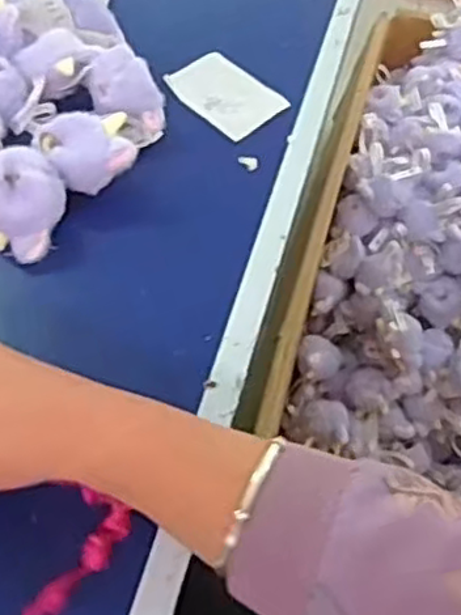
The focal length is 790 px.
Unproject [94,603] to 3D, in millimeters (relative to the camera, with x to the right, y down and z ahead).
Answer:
(-62, 135, 398)

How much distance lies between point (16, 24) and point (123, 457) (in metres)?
0.345

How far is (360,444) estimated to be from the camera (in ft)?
3.021

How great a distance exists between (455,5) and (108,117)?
3.982ft

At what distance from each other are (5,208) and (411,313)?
57.5 centimetres

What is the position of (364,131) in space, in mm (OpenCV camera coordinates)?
(169, -221, 965)

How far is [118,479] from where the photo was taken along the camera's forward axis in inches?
15.22

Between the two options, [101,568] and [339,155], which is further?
[339,155]

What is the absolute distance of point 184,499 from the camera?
15.25 inches

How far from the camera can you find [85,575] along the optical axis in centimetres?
39.6

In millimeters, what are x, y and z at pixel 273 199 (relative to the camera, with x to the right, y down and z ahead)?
(29, -74, 534)

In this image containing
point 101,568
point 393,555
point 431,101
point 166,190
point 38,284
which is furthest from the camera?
point 431,101

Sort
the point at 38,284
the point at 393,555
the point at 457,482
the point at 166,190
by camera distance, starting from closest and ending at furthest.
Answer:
the point at 393,555
the point at 38,284
the point at 166,190
the point at 457,482

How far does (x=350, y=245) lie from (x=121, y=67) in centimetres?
45.8

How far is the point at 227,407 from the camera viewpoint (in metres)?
0.452

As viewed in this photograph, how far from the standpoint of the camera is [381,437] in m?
0.926

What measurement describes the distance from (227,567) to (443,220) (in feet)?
2.112

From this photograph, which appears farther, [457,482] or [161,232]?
[457,482]

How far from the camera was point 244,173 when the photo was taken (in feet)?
1.804

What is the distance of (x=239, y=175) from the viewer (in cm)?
54.8

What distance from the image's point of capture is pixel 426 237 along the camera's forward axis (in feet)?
3.031

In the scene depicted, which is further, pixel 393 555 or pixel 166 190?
pixel 166 190

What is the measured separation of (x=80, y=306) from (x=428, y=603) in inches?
9.78
